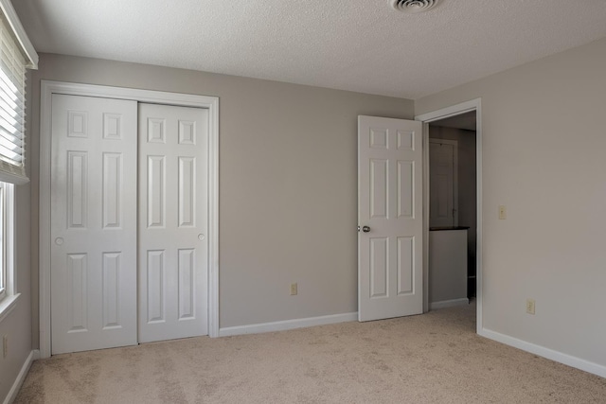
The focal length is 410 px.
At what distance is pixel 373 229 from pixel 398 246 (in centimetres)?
34

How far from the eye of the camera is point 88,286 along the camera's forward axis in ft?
10.4

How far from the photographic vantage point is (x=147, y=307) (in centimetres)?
338

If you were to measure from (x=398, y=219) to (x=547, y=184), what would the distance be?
1408 millimetres

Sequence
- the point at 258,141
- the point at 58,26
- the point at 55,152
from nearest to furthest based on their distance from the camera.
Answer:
the point at 58,26 < the point at 55,152 < the point at 258,141

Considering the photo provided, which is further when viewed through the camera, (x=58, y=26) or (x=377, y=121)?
(x=377, y=121)

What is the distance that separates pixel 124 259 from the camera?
327 cm

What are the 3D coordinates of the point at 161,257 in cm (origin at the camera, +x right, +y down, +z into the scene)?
(-117, 46, 343)

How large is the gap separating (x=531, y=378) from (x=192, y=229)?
2722 mm

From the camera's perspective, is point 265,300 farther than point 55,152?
Yes

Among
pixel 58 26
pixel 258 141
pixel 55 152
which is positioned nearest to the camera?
pixel 58 26

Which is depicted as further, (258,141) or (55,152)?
(258,141)

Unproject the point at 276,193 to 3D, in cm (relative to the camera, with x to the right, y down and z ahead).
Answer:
(-24, -8, 375)

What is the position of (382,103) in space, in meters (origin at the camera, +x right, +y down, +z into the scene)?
(0.81, -1.01, 4.25)

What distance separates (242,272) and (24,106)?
2001 millimetres

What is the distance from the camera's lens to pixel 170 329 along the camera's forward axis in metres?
3.45

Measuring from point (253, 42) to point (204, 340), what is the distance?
2374mm

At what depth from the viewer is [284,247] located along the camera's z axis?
12.4ft

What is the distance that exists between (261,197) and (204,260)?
2.43 ft

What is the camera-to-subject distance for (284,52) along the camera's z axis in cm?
305

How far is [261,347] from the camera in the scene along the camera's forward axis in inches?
129

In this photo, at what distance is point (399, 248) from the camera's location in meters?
4.16

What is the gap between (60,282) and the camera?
3.09 metres
